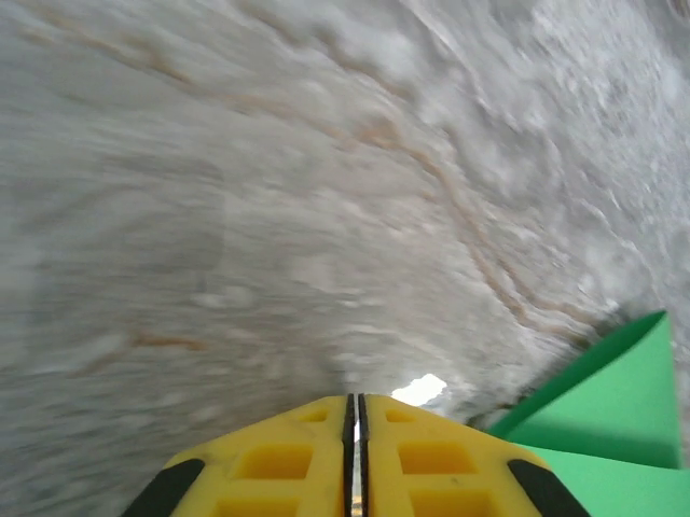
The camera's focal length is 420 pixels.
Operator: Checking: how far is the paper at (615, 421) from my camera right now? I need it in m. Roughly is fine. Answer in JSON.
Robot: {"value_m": 0.13}
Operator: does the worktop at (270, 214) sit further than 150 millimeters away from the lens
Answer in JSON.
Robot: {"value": false}
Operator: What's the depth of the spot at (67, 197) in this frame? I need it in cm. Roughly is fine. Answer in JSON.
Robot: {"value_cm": 7}
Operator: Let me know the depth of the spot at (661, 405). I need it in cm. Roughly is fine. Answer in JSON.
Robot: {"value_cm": 14}
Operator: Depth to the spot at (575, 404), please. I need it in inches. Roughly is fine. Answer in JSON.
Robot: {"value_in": 5}
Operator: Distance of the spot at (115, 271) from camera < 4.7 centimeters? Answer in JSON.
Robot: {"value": false}
